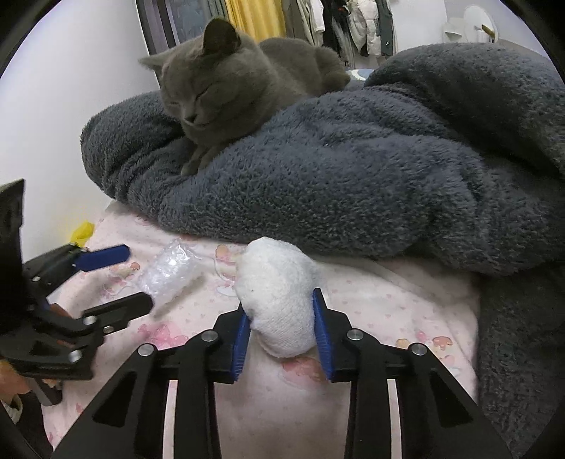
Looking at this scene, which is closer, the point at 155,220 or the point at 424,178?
the point at 424,178

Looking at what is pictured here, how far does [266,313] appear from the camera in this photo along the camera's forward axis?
0.091 m

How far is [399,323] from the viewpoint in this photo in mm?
120

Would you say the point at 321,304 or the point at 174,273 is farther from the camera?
the point at 174,273

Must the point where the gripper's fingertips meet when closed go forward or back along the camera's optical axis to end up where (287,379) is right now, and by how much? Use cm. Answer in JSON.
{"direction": "back", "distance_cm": 2.0}

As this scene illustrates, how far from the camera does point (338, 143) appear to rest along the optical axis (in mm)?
142

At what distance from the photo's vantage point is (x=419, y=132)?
0.447ft

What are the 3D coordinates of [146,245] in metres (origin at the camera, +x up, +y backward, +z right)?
(-0.007, -0.195, -0.141)

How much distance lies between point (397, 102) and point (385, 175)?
100mm

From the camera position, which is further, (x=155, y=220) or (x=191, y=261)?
(x=155, y=220)

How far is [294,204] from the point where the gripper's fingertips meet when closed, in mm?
59

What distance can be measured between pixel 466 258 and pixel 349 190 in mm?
88

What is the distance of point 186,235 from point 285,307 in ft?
0.501

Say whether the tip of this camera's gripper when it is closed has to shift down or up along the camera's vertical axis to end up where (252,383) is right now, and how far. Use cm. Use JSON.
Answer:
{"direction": "down", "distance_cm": 5.1}

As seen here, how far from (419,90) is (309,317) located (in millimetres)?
216

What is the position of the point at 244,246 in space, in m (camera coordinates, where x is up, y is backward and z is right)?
(-0.007, -0.183, -0.031)

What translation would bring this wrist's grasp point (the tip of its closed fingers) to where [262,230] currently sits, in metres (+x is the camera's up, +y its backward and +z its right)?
(0.043, -0.031, -0.016)

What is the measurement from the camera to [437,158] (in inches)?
4.27

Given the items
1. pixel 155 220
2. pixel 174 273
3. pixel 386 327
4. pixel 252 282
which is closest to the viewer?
pixel 252 282

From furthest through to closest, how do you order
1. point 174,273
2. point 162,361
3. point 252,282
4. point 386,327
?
point 174,273 → point 386,327 → point 252,282 → point 162,361

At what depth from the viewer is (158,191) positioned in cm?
20.7

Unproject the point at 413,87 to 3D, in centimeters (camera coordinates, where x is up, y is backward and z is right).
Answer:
(14.6, -14.3, 12.8)

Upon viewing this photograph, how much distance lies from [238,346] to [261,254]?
0.148 feet

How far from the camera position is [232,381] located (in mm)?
64

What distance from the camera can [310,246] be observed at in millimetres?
154

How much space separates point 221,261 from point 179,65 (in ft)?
0.585

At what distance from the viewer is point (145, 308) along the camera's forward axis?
121mm
